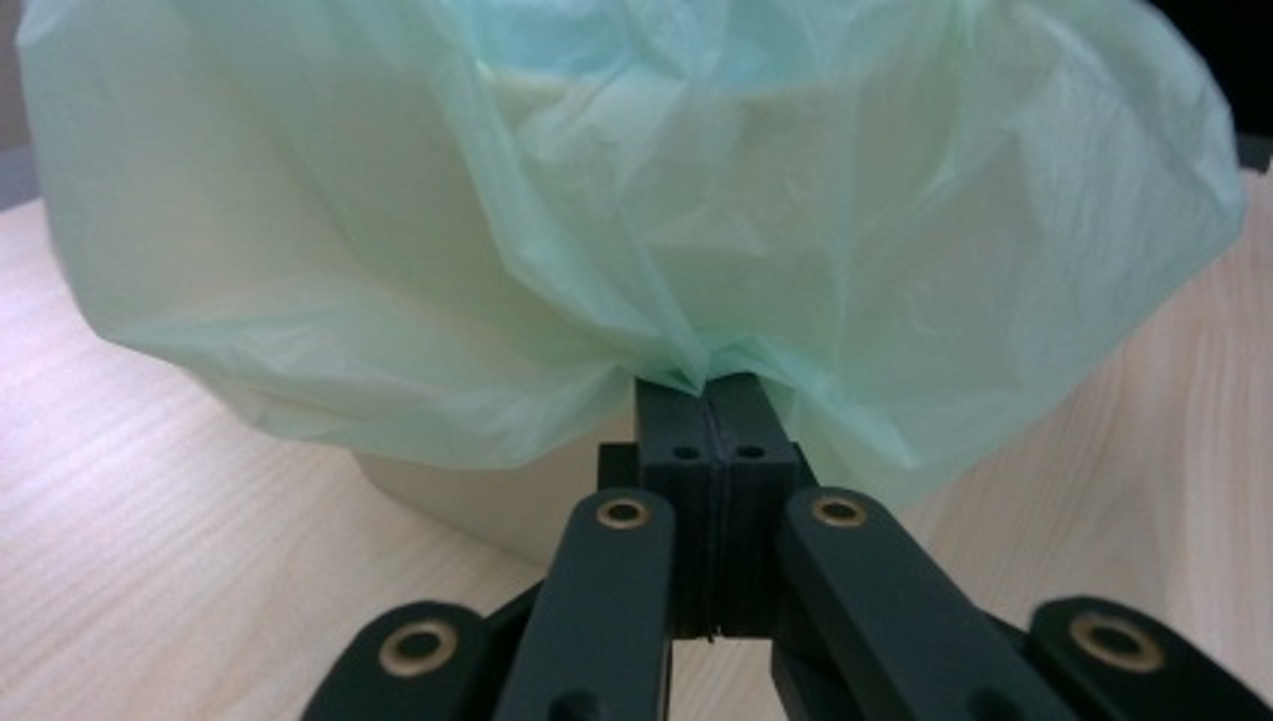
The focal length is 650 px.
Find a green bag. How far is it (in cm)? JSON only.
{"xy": [631, 196], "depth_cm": 8.9}
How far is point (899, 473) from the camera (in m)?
0.117
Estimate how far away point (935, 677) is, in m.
0.049
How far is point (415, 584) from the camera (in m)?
0.193
